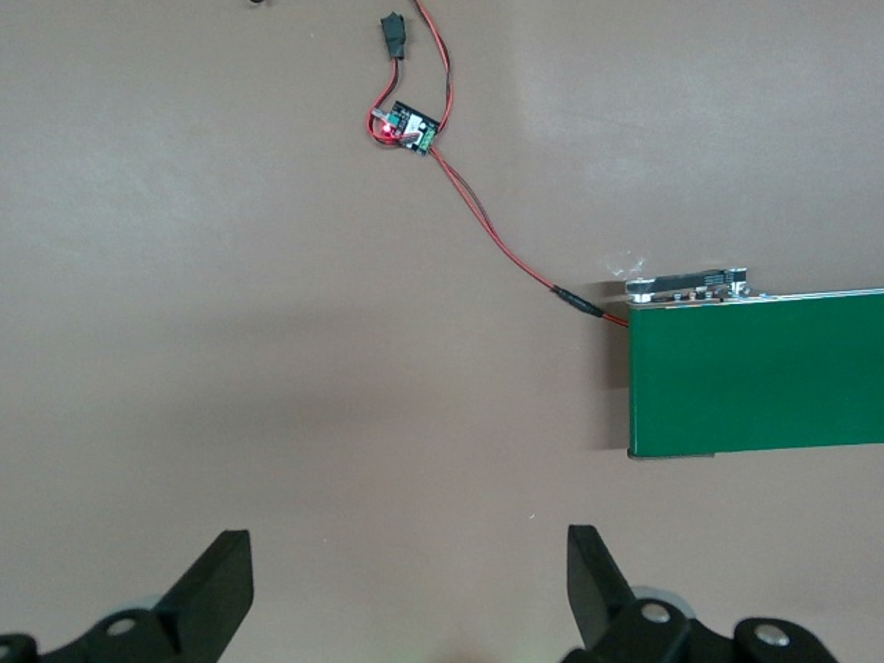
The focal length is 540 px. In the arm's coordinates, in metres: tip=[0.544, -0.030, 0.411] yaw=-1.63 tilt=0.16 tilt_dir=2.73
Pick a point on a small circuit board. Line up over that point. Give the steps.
Small circuit board: at (412, 125)
Spot straight below the gripper: (458, 303)
Gap right in the image ≈ -0.042 m
Gap up in the image ≈ 0.179 m
Image right, in the arm's axes = (cos(yaw), sin(yaw)) = (cos(-1.63), sin(-1.63)) = (-0.059, -0.998)
Image up, in the arm's axes = (-sin(yaw), cos(yaw)) = (0.998, -0.059)
Move = gap right · image right + gap up · image up = -0.042 · (-0.059, -0.998) + 0.179 · (0.998, -0.059) = (0.181, 0.031) m
Target = tip + move = (0.544, -0.030) + (0.181, 0.031) = (0.725, 0.001) m
Distance to move = √(0.181² + 0.031²) = 0.184 m
Lined up before the move (within 0.02 m)? 0.184 ≥ 0.02, so no
